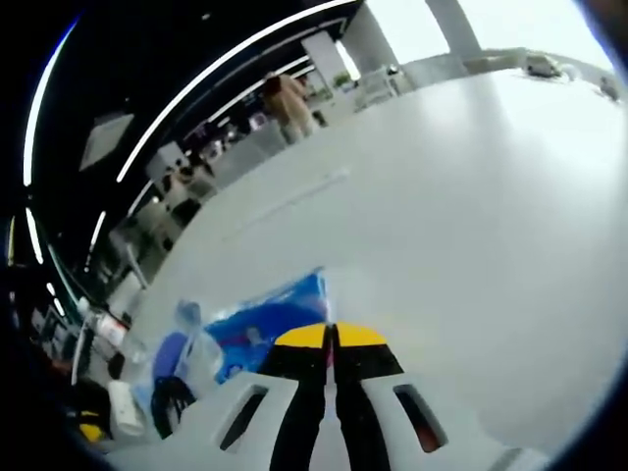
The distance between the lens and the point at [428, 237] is 6.8 inches.
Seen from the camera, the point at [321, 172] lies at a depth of 16.7 inches.
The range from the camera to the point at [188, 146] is 112.6 inches.
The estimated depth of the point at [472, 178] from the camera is 7.6 inches.
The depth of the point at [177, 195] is 101.3 inches.
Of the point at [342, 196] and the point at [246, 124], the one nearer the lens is the point at [342, 196].
